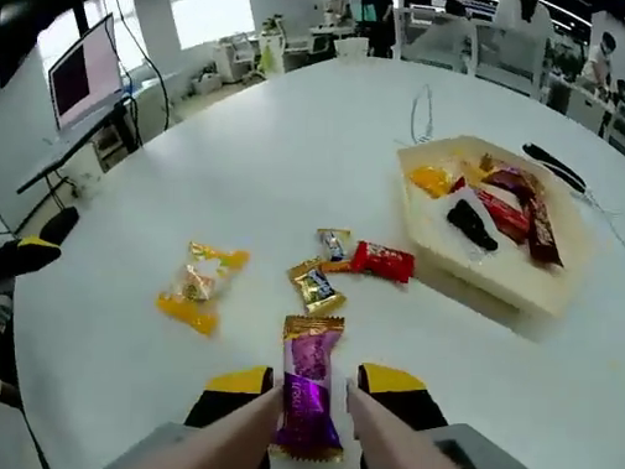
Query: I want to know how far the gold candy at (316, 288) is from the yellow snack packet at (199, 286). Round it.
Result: Approximately 8cm
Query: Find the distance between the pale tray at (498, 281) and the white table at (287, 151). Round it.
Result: Approximately 27cm
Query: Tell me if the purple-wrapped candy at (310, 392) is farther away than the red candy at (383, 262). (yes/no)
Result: No
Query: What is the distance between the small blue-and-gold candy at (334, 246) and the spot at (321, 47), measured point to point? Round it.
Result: Approximately 354cm
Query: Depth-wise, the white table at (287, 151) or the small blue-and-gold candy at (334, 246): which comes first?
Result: The small blue-and-gold candy
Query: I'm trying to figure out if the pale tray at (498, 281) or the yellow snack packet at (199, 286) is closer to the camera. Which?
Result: The pale tray
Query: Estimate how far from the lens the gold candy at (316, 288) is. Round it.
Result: Approximately 17cm
